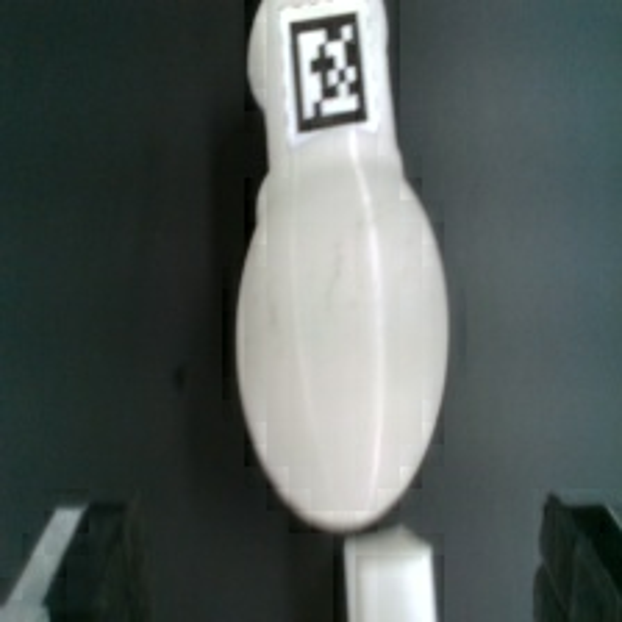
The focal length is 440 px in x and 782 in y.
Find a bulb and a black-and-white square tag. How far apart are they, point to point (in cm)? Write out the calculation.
Bulb: at (342, 306), depth ≈ 10.4 cm
Black-and-white square tag: at (326, 62), depth ≈ 12.2 cm
Difference across the image ≈ 3.8 cm
Depth difference = 12.2 − 10.4 = 1.8 cm
Straight-line distance = √(difference across the image² + depth difference²) = √(3.8² + 1.8²) = 4.2 cm
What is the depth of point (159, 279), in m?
0.155
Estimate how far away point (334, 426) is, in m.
0.106
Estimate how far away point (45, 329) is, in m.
0.150
